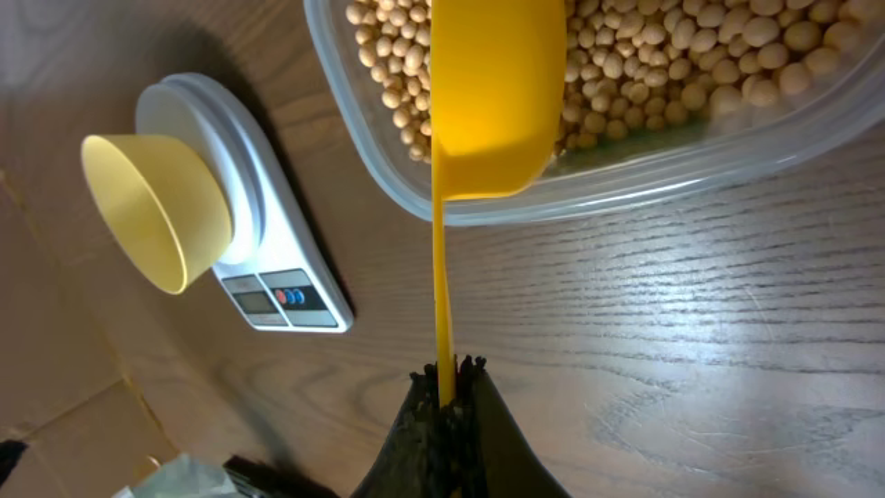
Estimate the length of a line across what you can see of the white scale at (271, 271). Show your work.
Physical span ≈ 21.5 cm
Opposite edges: (169, 76), (309, 331)
Span in pixels = √((309 − 169)² + (331 − 76)²) = 291 px
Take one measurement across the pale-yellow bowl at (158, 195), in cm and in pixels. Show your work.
Physical span ≈ 9.9 cm
Opposite edges: (121, 136), (204, 272)
Span in pixels = √((204 − 121)² + (272 − 136)²) = 159 px
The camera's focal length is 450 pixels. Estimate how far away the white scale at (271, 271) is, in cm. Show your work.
Depth = focal length × physical span ÷ span in pixels = 450 × 21.5 ÷ 291 = 33.2 cm
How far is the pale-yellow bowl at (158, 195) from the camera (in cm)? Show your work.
Depth = focal length × physical span ÷ span in pixels = 450 × 9.9 ÷ 159 = 28.0 cm
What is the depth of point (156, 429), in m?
0.979
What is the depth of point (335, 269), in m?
0.343
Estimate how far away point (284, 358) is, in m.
0.464
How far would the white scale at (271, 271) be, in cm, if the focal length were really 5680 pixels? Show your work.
Depth = focal length × physical span ÷ span in pixels = 5680 × 21.5 ÷ 291 = 419.7 cm
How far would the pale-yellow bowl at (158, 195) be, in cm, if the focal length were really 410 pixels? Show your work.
Depth = focal length × physical span ÷ span in pixels = 410 × 9.9 ÷ 159 = 25.5 cm
